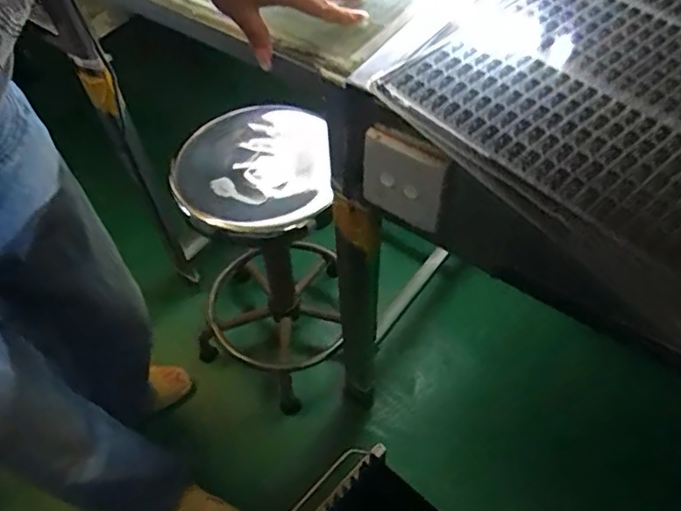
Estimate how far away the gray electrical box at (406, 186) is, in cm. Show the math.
Opposite edges: (371, 127), (435, 233)
Physical size: about 11.8 cm
Size in the image = sqrt((435 - 371)^2 + (233 - 127)^2) = 124 px
Focal length: about 560 px
Depth = focal length * physical size / size in the image = 560 * 11.8 / 124 = 53.3 cm
